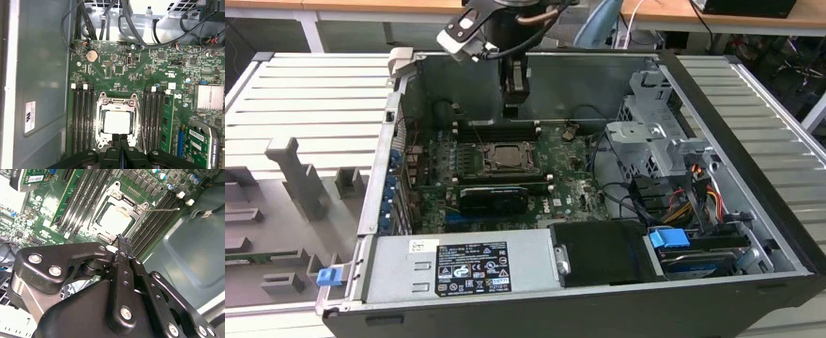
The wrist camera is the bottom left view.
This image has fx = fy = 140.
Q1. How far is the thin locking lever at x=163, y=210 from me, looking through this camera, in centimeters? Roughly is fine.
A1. 22 cm

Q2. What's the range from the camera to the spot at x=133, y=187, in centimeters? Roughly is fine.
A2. 21 cm

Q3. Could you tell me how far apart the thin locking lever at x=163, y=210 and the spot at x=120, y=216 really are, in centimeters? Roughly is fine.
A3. 7 cm

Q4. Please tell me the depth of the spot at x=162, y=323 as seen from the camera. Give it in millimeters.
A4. 65 mm

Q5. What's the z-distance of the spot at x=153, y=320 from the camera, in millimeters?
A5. 71 mm

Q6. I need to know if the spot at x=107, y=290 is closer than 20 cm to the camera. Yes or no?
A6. Yes

